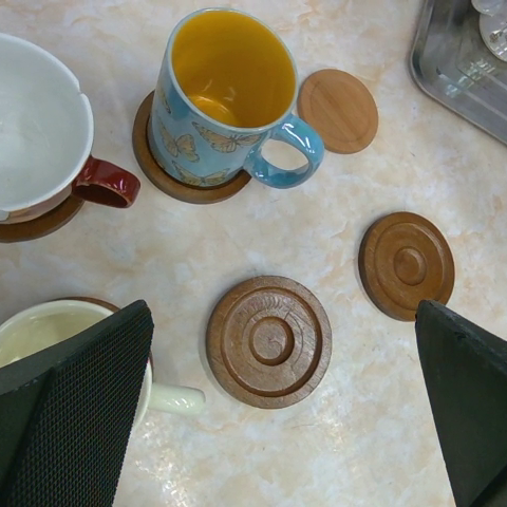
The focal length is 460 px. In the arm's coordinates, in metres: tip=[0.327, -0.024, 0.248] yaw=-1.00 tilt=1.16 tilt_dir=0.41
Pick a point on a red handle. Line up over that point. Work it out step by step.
Red handle: at (105, 174)
Going straight down, the gripper lands at: (178, 349)
Error right in the image ~ -0.065 m
Error up in the image ~ 0.100 m
Image right, in the arm's axes = (cos(yaw), sin(yaw)) = (cos(-1.00), sin(-1.00)) = (0.540, -0.841)
Image up, in the arm's axes = (-sin(yaw), cos(yaw)) = (0.841, 0.540)
Move = error right * image right + error up * image up = -0.065 * (0.540, -0.841) + 0.100 * (0.841, 0.540) = (0.049, 0.109) m
Goal = tip + move = (0.327, -0.024) + (0.049, 0.109) = (0.376, 0.085) m
Length of the move = sqrt(0.049**2 + 0.109**2) = 0.120 m
Lined up already (within 0.02 m)? 0.120 >= 0.02, so no
